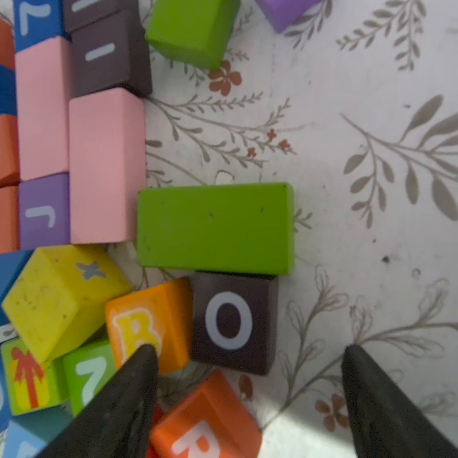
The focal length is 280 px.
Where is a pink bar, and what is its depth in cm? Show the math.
Location: (45, 60)
Endpoints: (42, 41), (47, 175)
Size in the image = sqrt((47 - 42)^2 + (175 - 41)^2) = 134 px
Actual size ≈ 5.9 cm
Depth = focal length * actual size / size in the image = 280 * 5.9 / 134 = 12.3 cm
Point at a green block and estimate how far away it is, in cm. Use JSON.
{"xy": [224, 228], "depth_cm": 9.9}
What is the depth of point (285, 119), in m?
0.111
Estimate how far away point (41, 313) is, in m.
0.104
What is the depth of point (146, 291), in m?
0.103
